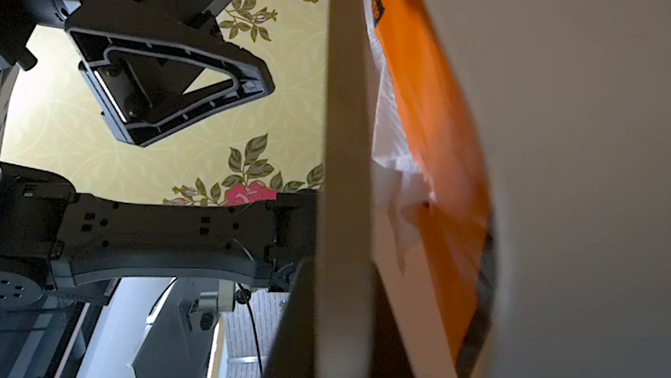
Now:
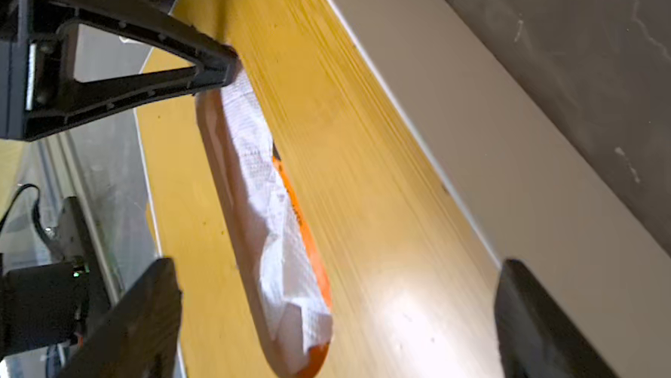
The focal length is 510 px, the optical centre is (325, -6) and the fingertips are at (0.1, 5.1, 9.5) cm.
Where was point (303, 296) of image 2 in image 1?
[396, 155]
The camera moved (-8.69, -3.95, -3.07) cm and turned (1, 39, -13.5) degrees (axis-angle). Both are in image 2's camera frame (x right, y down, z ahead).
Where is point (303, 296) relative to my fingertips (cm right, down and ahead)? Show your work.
Same point in image 1: (396, 155)
Lens distortion: small
With the camera's turn undone = (396, 155) rotated by (-1, -39, 13.5) degrees = (-33, 163)
Disparity in x = -33 − 303 = -336 px
Pixels from centre = -33 − 325 = -358 px
Depth = (focal length × move right − pixels from centre × move ahead) / disparity = (510 × (-8.69) − (-358) × (-3.07)) / (-336) = (-4431.9 − 1099.06) / (-336) = -5530.96 / (-336) = 16.5 cm
Right of the camera ≈ -0.7 cm
Down from the camera ≈ 9.1 cm
From the fingertips = (right, down, depth) − fingertips = (-0.7, 9.1, 16.5) − (0.1, 5.1, 9.5) = (-0.8, 4.0, 7.0) cm
Between the fingers? no
